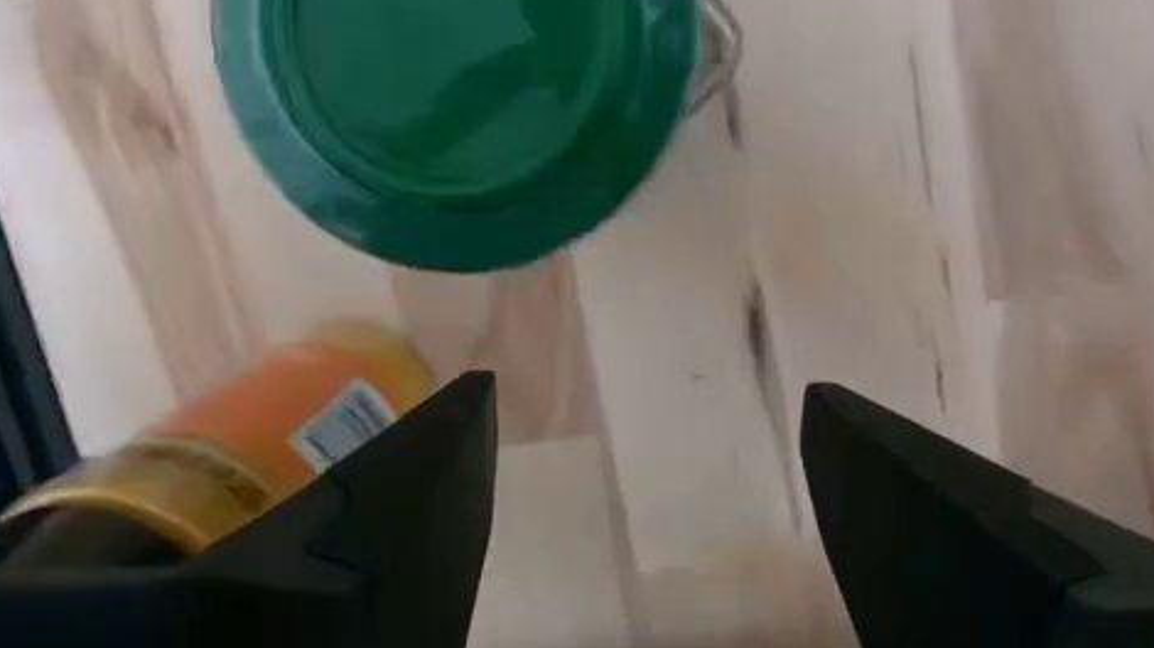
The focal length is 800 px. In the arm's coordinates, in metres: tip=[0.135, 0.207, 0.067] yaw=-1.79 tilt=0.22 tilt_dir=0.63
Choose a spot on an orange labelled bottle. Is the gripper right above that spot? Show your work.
Orange labelled bottle: pixel (236, 467)
Spot straight below the gripper: (682, 289)
Error right in the picture ~ -0.068 m
Error up in the picture ~ -0.016 m
Picture right, in the arm's axes = (cos(yaw), sin(yaw)) = (cos(-1.79), sin(-1.79)) = (-0.217, -0.976)
Picture up, in the arm's axes = (-sin(yaw), cos(yaw)) = (0.976, -0.217)
Move = error right * picture right + error up * picture up = -0.068 * (-0.217, -0.976) + (-0.016) * (0.976, -0.217) = (-0.001, 0.070) m
New position = tip + move = (0.135, 0.207) + (-0.001, 0.070) = (0.134, 0.277) m
Length of the move = sqrt((-0.001)**2 + 0.070**2) = 0.070 m
Lined up (within 0.02 m)? 0.070 >= 0.02, so no
